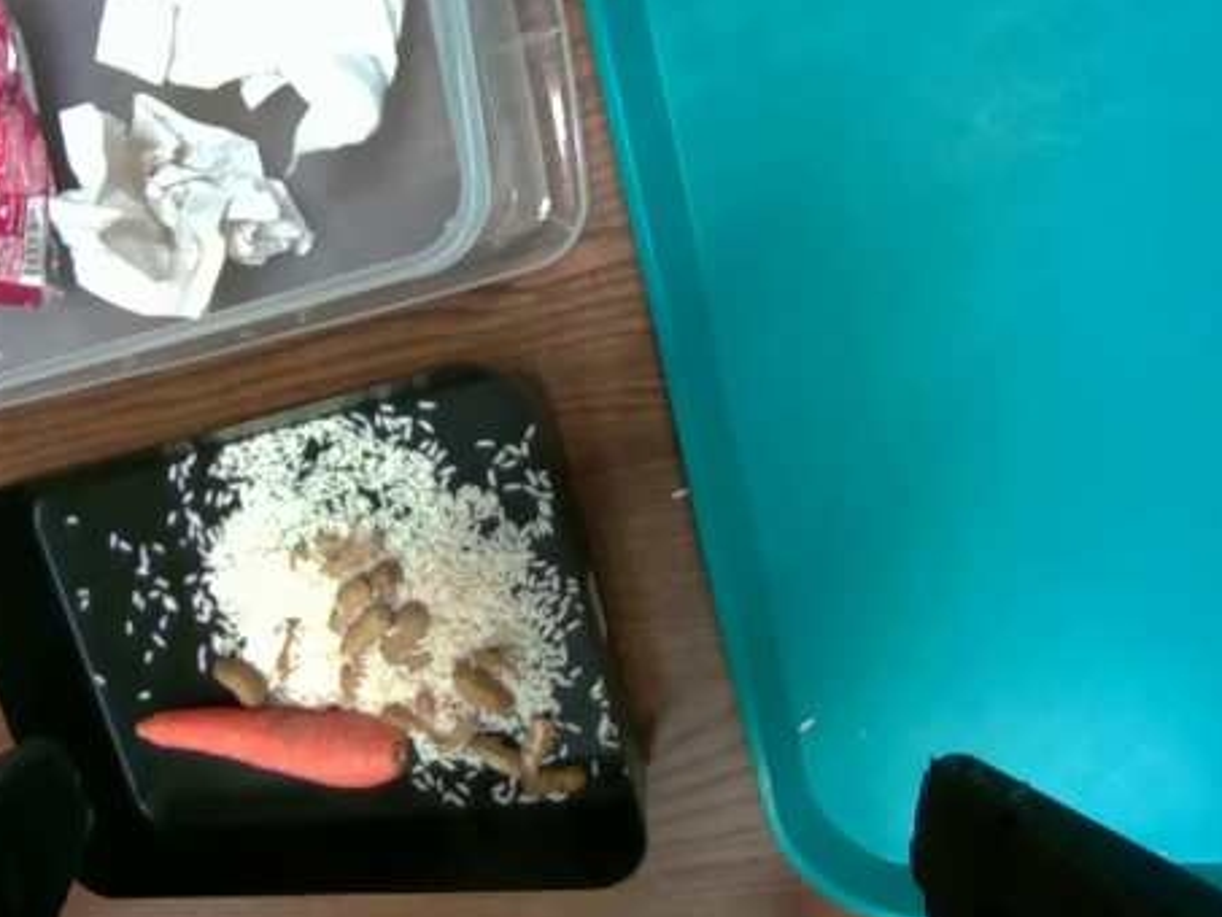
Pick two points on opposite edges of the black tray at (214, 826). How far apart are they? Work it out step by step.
True size ≈ 19.4 cm
Edge pixels: (232, 427), (353, 891)
Size in the image = sqrt((353 - 232)^2 + (891 - 427)^2) = 480 px
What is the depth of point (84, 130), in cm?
27.0
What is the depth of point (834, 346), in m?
0.270
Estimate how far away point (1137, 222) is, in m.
0.237
